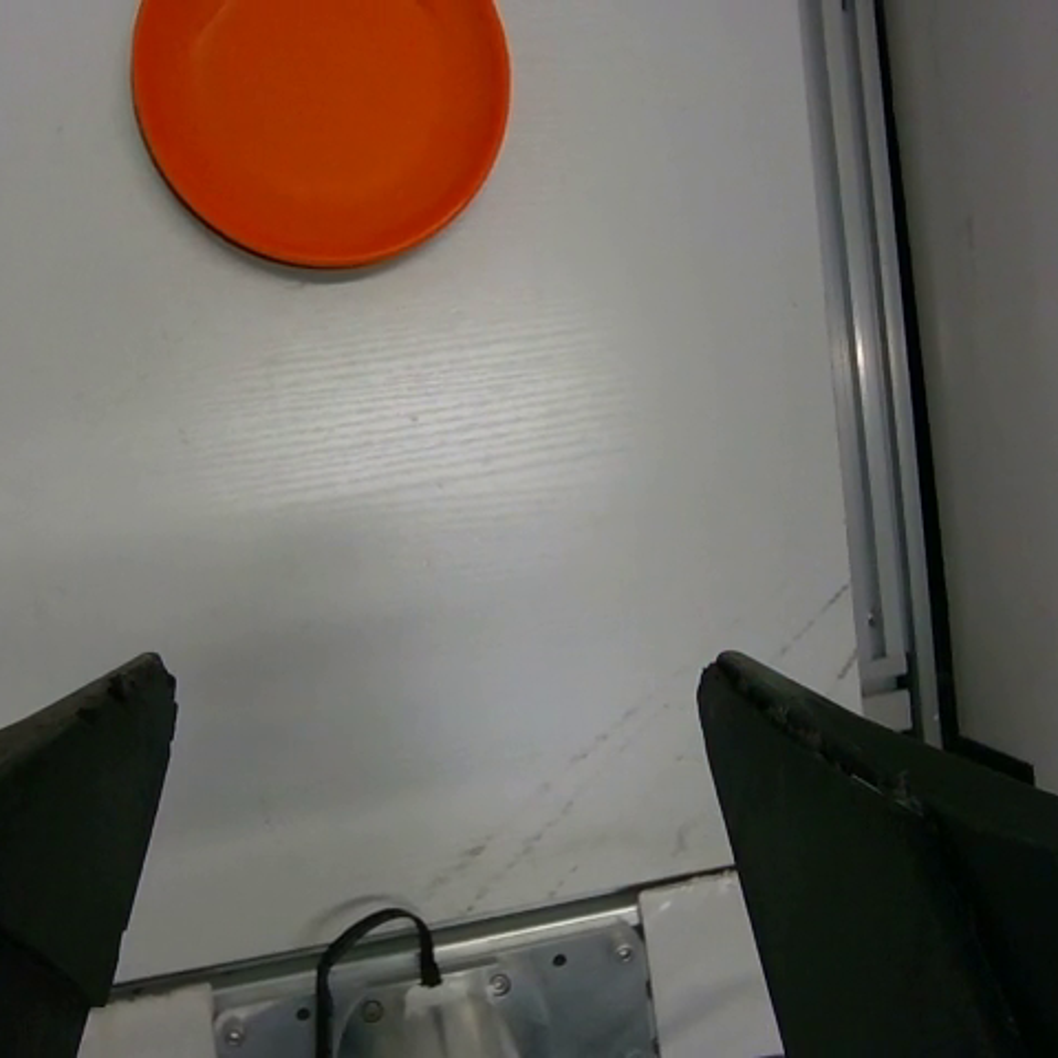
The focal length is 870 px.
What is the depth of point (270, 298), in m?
0.375
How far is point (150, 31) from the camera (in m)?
0.348
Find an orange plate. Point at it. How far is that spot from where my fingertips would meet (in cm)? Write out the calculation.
Where the fingertips would meet: at (433, 671), depth ~ 14.9 cm
Orange plate: at (329, 131), depth ~ 37.1 cm
Ahead = object depth - fingertip depth = 37.1 - 14.9 = 22.2 cm
Right of the fingertips ~ -4.8 cm
Down from the fingertips ~ -19.7 cm
Distance = sqrt(ahead**2 + right**2 + down**2) = sqrt(22.2**2 + (-4.8)**2 + (-19.7)**2) = 30.1 cm
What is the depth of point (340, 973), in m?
0.392
